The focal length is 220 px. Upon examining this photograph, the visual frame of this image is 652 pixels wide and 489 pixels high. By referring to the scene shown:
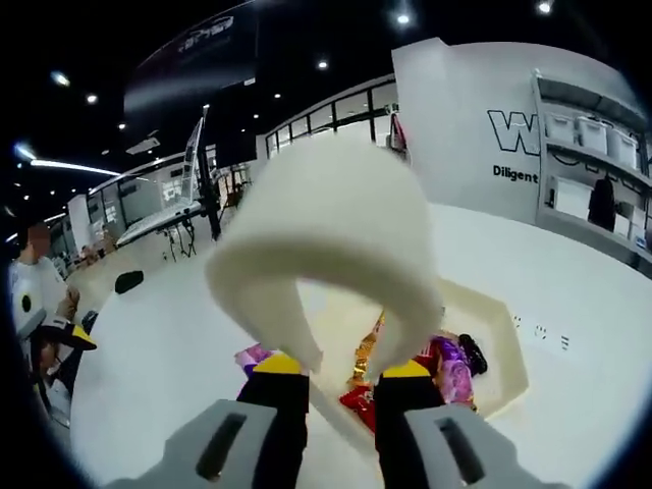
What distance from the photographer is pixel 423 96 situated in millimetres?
1773

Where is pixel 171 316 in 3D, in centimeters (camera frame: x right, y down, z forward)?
(-26.4, 9.4, 25.6)

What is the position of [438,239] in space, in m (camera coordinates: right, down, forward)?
(0.232, -0.039, 0.457)

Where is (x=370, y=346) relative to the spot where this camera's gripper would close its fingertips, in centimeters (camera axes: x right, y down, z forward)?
(1.7, 2.5, 5.1)

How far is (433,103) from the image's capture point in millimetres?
1751

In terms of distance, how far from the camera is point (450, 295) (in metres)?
0.23

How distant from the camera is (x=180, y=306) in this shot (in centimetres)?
28.2

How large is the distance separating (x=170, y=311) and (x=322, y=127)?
15.204 feet

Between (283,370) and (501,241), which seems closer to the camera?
(283,370)

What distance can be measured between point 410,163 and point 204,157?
2203 millimetres

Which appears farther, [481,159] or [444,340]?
[481,159]

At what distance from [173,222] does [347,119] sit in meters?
3.90

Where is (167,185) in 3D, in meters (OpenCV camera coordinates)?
(-4.418, -1.841, 4.030)

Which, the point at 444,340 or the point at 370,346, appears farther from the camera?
the point at 370,346

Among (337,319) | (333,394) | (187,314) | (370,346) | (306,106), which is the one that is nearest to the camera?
(333,394)

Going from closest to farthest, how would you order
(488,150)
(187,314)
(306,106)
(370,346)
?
(370,346) → (187,314) → (488,150) → (306,106)

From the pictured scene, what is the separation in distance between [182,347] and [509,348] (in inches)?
14.10

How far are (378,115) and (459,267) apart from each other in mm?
3497

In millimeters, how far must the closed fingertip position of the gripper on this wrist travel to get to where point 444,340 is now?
84

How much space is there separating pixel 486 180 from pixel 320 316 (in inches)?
94.56

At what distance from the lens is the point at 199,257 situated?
47.9cm

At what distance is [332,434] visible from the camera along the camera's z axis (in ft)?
0.40

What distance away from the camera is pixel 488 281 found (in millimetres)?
276

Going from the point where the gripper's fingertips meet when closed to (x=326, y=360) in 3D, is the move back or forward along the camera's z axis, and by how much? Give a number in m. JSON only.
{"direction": "forward", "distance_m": 0.051}

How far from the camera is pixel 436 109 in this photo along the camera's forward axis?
1.77m

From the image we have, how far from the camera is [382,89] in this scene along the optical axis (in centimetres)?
261.7

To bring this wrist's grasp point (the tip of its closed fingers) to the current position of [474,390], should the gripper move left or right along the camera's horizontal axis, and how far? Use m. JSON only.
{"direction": "right", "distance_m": 0.102}
